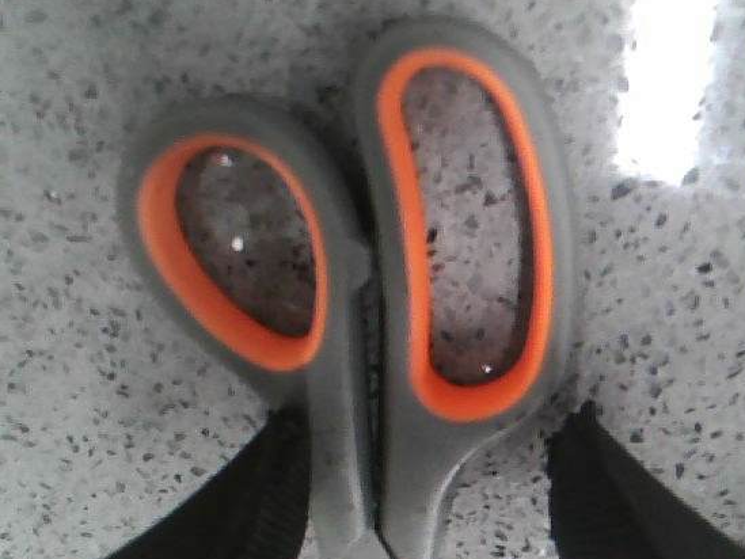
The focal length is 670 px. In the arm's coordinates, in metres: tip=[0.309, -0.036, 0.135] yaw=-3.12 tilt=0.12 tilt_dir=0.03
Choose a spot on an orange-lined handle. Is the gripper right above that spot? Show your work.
Orange-lined handle: at (448, 399)
Spot straight below the gripper: (437, 438)
Error right in the picture ≈ 0.002 m
Error up in the picture ≈ 0.007 m
Picture right, in the arm's axes = (cos(yaw), sin(yaw)) = (cos(-3.12), sin(-3.12)) = (-1.000, -0.022)
Picture up, in the arm's axes = (-sin(yaw), cos(yaw)) = (0.022, -1.000)
Move = error right × picture right + error up × picture up = 0.002 × (-1.000, -0.022) + 0.007 × (0.022, -1.000) = (-0.002, -0.007) m
Goal = tip + move = (0.309, -0.036) + (-0.002, -0.007) = (0.307, -0.043) m
Length of the move = √((-0.002)² + (-0.007)²) = 0.007 m
Lined up (within 0.02 m)? 0.007 < 0.02, so yes
